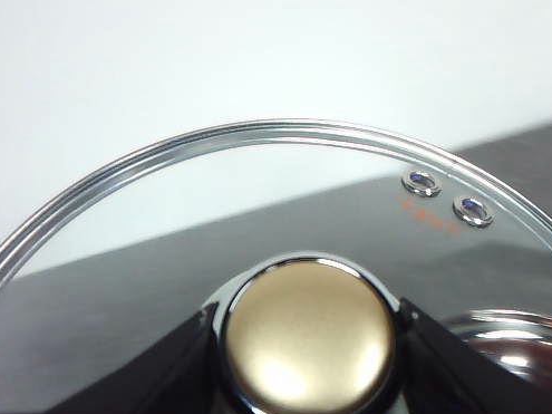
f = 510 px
The camera sees the lid at (277, 238) at a depth of 769 mm.
Between the point at (389, 89) and the point at (211, 342), the lens is nearest to the point at (211, 342).
The distance separating the point at (211, 342) and the lid at (277, 238) is roughly 662 mm.
The distance between the lens and the point at (444, 77) is 780 mm.
The photo places the point at (105, 107) at a depth of 689 mm.
